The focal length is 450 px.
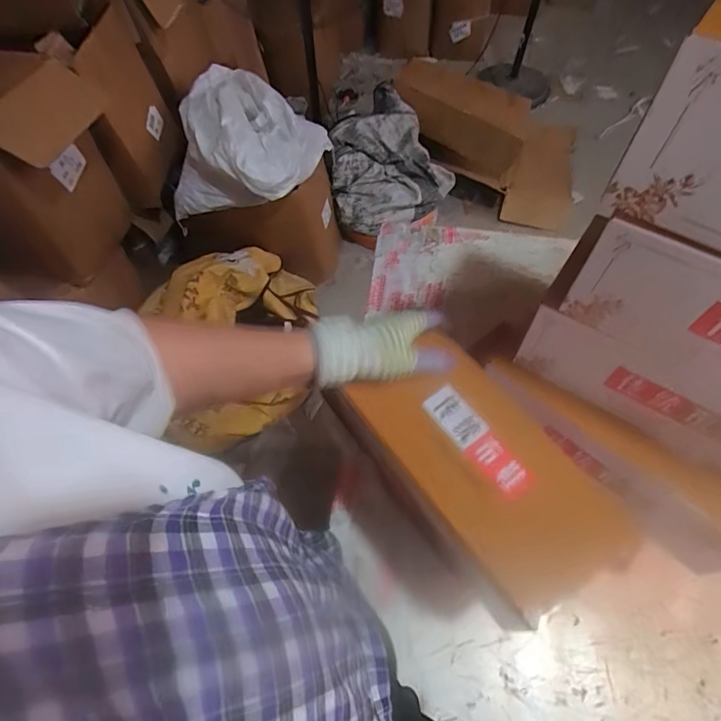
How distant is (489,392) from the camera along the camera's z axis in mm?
501

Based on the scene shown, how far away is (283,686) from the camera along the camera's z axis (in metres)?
0.223

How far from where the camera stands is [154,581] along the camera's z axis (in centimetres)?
19.9

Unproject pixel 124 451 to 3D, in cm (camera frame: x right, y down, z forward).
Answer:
(-11.5, 4.4, 21.8)

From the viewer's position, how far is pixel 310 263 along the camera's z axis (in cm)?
188.7

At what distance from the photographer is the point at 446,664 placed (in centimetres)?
53.3

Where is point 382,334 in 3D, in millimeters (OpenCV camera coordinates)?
(23, -26, 453)

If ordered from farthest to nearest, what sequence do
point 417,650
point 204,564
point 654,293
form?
point 417,650
point 654,293
point 204,564

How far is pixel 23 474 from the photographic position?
180mm

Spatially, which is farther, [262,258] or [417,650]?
[262,258]

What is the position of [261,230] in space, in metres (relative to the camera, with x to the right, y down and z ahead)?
(-0.371, -0.490, 1.688)

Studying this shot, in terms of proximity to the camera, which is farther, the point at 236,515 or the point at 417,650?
the point at 417,650

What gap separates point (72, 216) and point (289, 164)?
1.927 feet

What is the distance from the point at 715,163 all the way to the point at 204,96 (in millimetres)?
1374

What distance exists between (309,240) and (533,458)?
1435mm

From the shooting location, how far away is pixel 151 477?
8.87 inches

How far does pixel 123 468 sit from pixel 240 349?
204 millimetres

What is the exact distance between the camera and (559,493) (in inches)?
19.32

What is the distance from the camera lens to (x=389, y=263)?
0.862 m

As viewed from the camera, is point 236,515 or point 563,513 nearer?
point 236,515

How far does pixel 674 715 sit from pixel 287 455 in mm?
1231

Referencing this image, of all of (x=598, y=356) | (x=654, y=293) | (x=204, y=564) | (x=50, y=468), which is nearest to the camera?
(x=50, y=468)

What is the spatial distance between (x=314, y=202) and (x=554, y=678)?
1.459 metres
